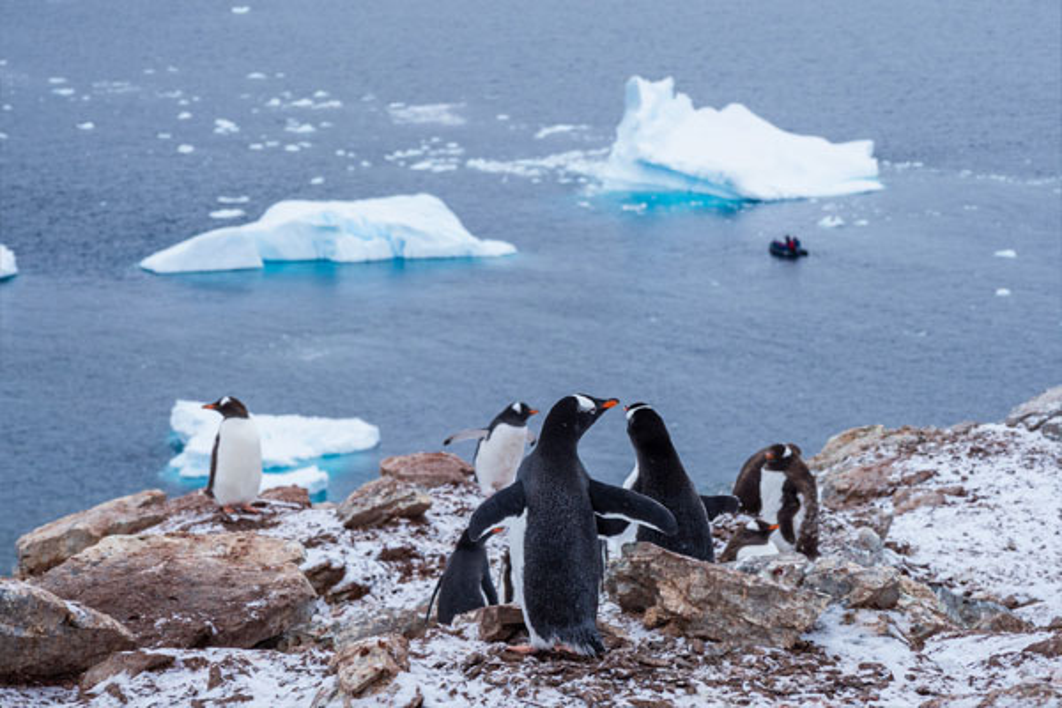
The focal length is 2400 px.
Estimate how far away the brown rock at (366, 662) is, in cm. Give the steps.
Endpoints: (336, 681), (408, 644)
Real size ≈ 36.3 cm
Size in the image = √((408 − 336)² + (681 − 644)²) = 81 px
Depth = focal length × real size / size in the image = 2400 × 36.3 / 81 = 1075.6 cm
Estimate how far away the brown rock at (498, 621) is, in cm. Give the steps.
Endpoints: (477, 624), (525, 624)
Real size ≈ 24.8 cm
Size in the image = 525 − 477 = 48 px
Depth = focal length × real size / size in the image = 2400 × 24.8 / 48 = 1240.0 cm
